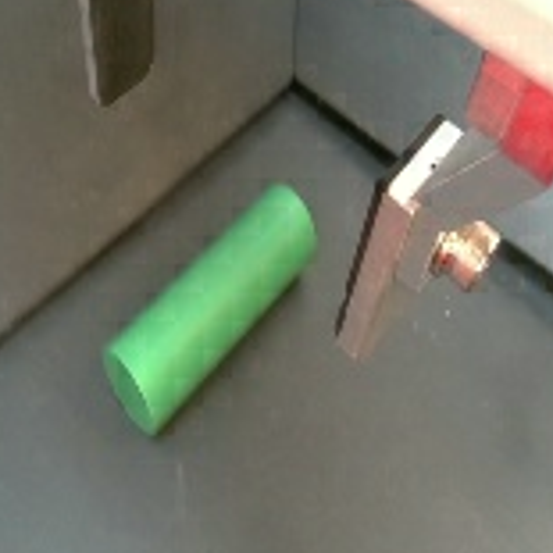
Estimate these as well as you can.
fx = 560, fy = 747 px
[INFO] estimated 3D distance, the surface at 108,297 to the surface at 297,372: 9 cm
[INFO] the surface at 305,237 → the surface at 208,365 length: 6 cm
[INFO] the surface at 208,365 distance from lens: 23 cm
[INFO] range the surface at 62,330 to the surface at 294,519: 12 cm
